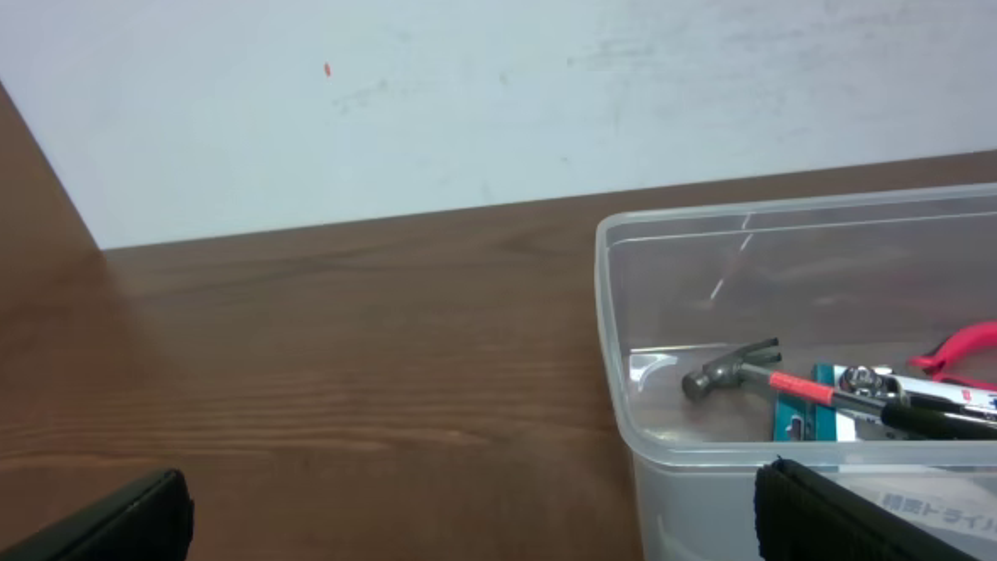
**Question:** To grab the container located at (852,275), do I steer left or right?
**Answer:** right

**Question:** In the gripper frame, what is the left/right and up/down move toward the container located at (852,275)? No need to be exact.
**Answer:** 223 mm right; 63 mm down

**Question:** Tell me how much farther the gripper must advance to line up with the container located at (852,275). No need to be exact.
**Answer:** approx. 235 mm

